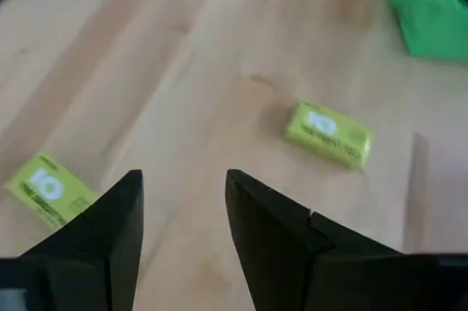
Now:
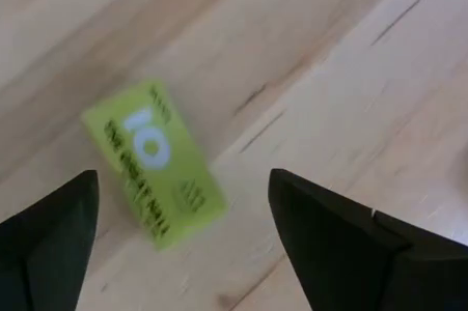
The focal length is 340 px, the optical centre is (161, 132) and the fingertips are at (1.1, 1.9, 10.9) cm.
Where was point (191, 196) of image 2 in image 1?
[82, 206]
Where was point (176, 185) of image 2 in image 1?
[71, 203]
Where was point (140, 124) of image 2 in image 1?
[40, 178]
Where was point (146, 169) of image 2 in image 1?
[50, 200]
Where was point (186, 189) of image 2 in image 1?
[77, 203]
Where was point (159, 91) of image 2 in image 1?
[45, 156]
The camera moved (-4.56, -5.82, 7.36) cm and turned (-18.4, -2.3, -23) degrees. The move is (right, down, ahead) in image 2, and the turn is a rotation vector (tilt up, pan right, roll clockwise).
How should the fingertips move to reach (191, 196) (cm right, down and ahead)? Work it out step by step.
Same point in image 1: (82, 206)
Lens distortion: small
With the camera's turn undone = (82, 206) rotated by (18.4, 2.3, 23) degrees = (96, 65)
Shift in y = 65 - 196 = -131 px
Pixels from centre = 65 - 132 = -67 px
Depth = (focal length × move down - pixels from centre × move ahead) / shift = (340 × (-5.82) - (-67) × 7.36) / (-131) = (-1978.8 - (-493.12)) / (-131) = -1485.68 / (-131) = 11.3 cm
Right of the camera = (x - centre x) × depth / focal length = (191 - 161) × 11.3 / 340 = 1.0 cm
Down from the camera = (y - centre y) × depth / focal length = (196 - 132) × 11.3 / 340 = 2.1 cm
From the fingertips = (right, down, depth) - fingertips = (1.0, 2.1, 11.3) - (1.1, 1.9, 10.9) = (-0.1, 0.2, 0.4) cm
Between the fingers? yes
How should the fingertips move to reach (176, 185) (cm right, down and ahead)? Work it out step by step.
Same point in image 1: (71, 203)
Lens distortion: small
With the camera's turn undone = (71, 203) rotated by (18.4, 2.3, 23) degrees = (86, 58)
Shift in y = 58 - 185 = -127 px
Pixels from centre = 58 - 132 = -74 px
Depth = (focal length × move down - pixels from centre × move ahead) / shift = (340 × (-5.82) - (-74) × 7.36) / (-127) = (-1978.8 - (-544.64)) / (-127) = -1434.16 / (-127) = 11.3 cm
Right of the camera = (x - centre x) × depth / focal length = (176 - 161) × 11.3 / 340 = 0.5 cm
Down from the camera = (y - centre y) × depth / focal length = (185 - 132) × 11.3 / 340 = 1.8 cm
From the fingertips = (right, down, depth) - fingertips = (0.5, 1.8, 11.3) - (1.1, 1.9, 10.9) = (-0.6, -0.1, 0.4) cm
Between the fingers? yes
